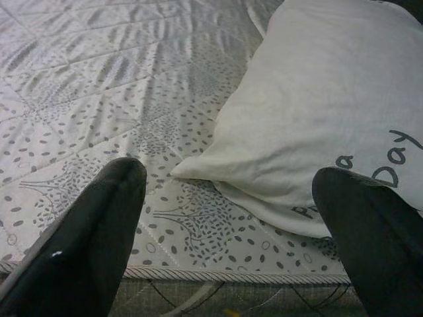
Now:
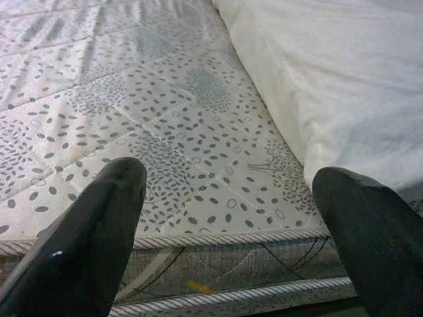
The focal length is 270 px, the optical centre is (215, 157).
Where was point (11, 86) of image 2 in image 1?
[90, 126]
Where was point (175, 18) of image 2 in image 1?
[222, 53]
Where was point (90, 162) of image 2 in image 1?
[151, 200]
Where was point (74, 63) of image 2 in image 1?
[137, 103]
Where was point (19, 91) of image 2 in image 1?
[96, 130]
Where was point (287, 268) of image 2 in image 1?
[310, 307]
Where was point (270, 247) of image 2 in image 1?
[297, 288]
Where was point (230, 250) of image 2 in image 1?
[262, 288]
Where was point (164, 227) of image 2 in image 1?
[209, 262]
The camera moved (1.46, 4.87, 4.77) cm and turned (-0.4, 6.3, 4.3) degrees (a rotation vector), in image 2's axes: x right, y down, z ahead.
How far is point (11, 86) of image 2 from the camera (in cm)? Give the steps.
Same point in image 1: (90, 126)
Lens distortion: small
With the camera's turn undone = (90, 126) rotated by (0.4, -6.3, -4.3) degrees = (50, 133)
Parallax in y = 133 - 86 = 47 px
Pixels from centre = 133 - 157 = -24 px
Depth = (focal length * move down - pixels from centre * move ahead) / parallax = (270 * 4.87 - (-24) * 4.77) / 47 = (1314.9 - (-114.48)) / 47 = 1429.38 / 47 = 30.4 cm
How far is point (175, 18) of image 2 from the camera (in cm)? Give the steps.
Same point in image 1: (222, 53)
Lens distortion: small
With the camera's turn undone = (222, 53) rotated by (0.4, -6.3, -4.3) degrees = (184, 51)
Parallax in y = 51 - 18 = 33 px
Pixels from centre = 51 - 157 = -106 px
Depth = (focal length * move down - pixels from centre * move ahead) / parallax = (270 * 4.87 - (-106) * 4.77) / 33 = (1314.9 - (-505.62)) / 33 = 1820.52 / 33 = 55.2 cm
